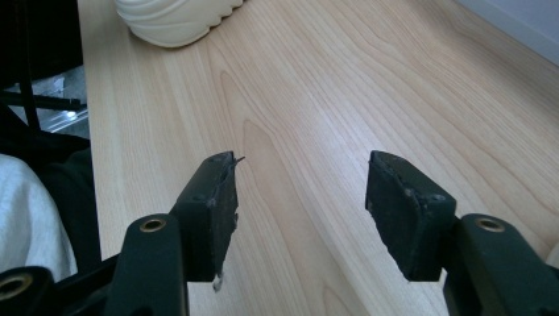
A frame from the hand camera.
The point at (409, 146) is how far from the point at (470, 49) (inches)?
3.8 inches
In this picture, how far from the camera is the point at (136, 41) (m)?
0.292 meters
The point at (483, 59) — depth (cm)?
20.5 centimeters
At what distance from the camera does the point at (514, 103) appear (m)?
0.186 meters
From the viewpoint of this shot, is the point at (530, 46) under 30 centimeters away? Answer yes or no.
Yes
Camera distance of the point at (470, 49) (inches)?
8.3 inches
